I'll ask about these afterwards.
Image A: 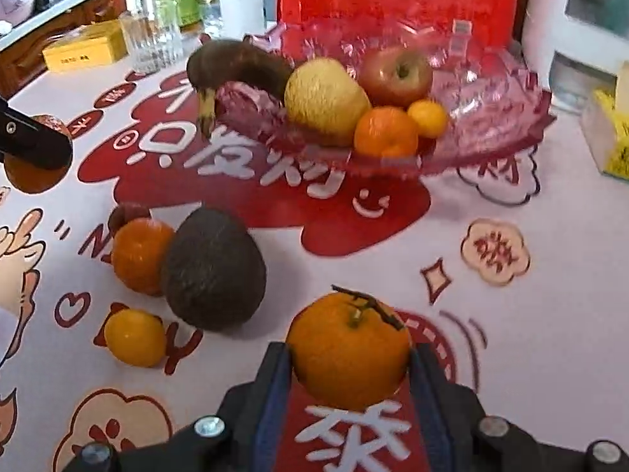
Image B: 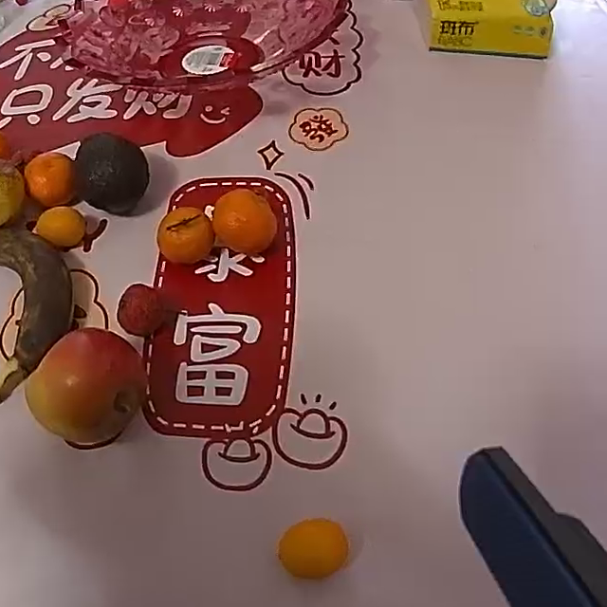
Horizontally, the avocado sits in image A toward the left.
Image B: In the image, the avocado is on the left.
